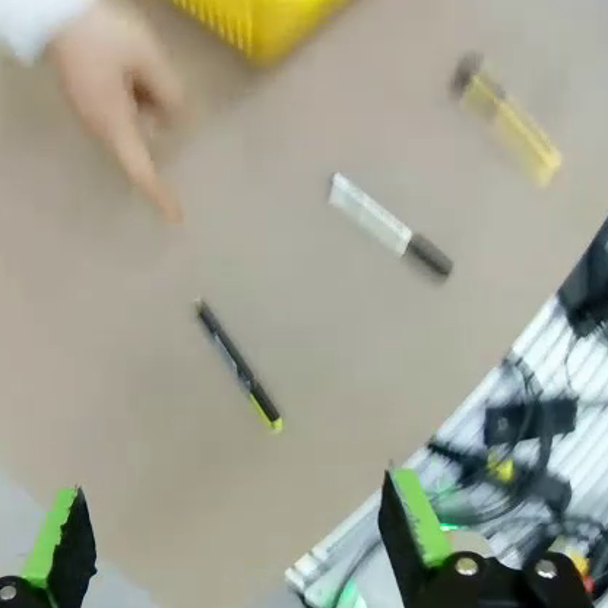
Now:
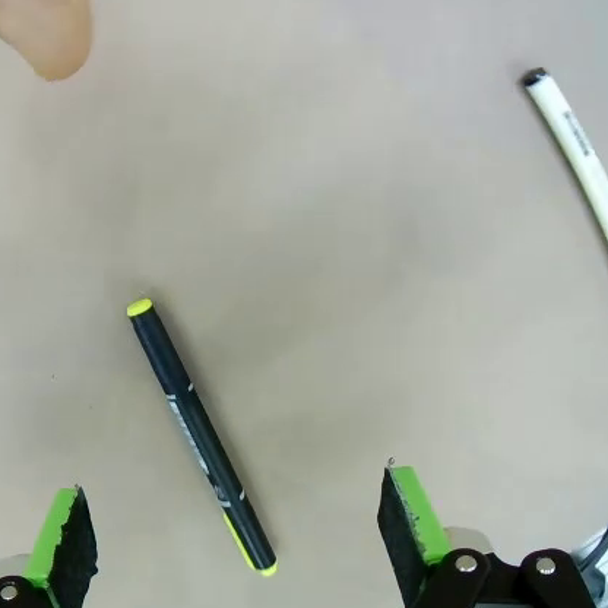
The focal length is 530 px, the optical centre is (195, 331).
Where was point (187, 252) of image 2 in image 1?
[211, 274]
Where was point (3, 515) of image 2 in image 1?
[141, 426]
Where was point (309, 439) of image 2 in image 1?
[279, 346]
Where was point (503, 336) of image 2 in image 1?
[352, 281]
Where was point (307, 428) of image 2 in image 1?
[277, 341]
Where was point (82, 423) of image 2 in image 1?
[178, 359]
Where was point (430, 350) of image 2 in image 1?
[319, 294]
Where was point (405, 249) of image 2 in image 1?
[295, 254]
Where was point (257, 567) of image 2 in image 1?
[270, 419]
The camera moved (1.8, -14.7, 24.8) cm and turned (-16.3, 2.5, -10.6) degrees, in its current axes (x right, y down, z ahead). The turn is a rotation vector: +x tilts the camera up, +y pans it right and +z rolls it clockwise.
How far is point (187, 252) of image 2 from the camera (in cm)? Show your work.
Same point in image 1: (211, 274)
Lens distortion: small
With the camera's turn undone = (211, 274) rotated by (16.3, -2.5, 10.6) degrees = (214, 115)
Parallax in y = 115 - 252 = -137 px
Pixels from centre = 115 - 331 = -216 px
Depth = (focal length * move down - pixels from centre * move ahead) / parallax = (530 * (-14.7) - (-216) * 24.8) / (-137) = (-7791 - (-5356.8)) / (-137) = -2434.2 / (-137) = 17.8 cm
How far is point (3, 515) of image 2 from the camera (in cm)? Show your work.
Same point in image 1: (141, 426)
Lens distortion: too large to triangulate
Depth by eye: about 22.5 cm
